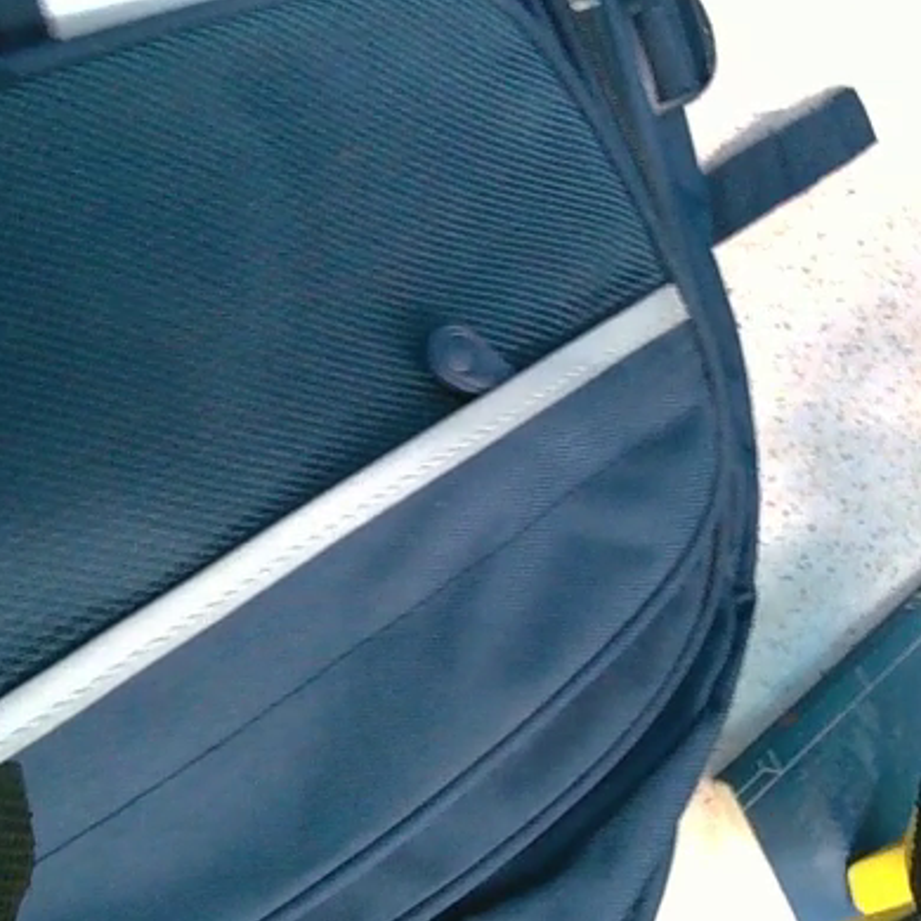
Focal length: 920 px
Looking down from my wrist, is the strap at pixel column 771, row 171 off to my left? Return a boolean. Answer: false
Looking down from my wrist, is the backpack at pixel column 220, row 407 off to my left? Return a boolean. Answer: true
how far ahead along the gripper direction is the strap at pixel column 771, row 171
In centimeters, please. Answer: 27.6 cm
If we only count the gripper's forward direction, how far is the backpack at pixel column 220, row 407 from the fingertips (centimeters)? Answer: 9.5 cm
